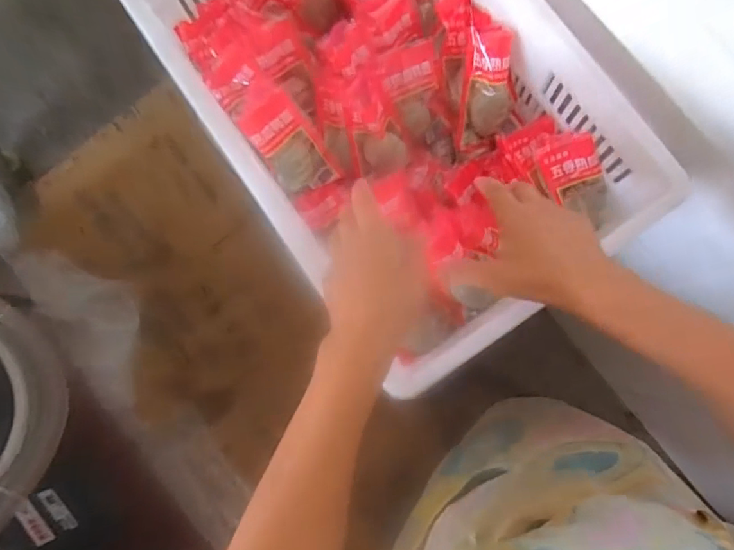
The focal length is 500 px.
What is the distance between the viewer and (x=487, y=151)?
572 mm

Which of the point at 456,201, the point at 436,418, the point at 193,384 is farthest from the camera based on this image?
the point at 193,384

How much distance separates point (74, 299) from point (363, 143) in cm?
99.0

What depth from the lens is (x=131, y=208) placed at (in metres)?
1.323

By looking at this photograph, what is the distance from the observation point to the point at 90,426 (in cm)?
114.7

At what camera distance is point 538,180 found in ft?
1.685

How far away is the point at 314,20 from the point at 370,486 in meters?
0.860

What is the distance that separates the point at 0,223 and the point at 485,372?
1.244 meters

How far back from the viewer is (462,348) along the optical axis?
0.424 meters

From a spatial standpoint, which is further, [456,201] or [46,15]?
[46,15]

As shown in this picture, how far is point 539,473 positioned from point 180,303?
105.5cm

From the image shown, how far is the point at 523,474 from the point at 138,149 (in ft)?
4.040

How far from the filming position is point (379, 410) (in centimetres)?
105.5

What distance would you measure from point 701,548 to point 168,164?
132.5 centimetres

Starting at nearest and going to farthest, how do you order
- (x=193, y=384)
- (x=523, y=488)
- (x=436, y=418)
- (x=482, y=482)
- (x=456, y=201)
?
(x=523, y=488) < (x=482, y=482) < (x=456, y=201) < (x=436, y=418) < (x=193, y=384)

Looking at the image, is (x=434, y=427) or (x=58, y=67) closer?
(x=434, y=427)

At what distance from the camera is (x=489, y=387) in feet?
3.471

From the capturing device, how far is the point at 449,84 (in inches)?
22.34

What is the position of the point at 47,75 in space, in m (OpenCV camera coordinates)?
(-0.840, -0.525, 1.363)

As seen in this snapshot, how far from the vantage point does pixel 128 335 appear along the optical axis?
1.267 metres

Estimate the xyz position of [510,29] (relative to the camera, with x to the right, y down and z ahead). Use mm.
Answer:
(144, -245, 500)

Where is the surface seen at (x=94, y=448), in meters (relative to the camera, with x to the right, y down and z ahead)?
(-0.617, 0.395, 1.147)

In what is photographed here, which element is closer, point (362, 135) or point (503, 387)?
point (362, 135)
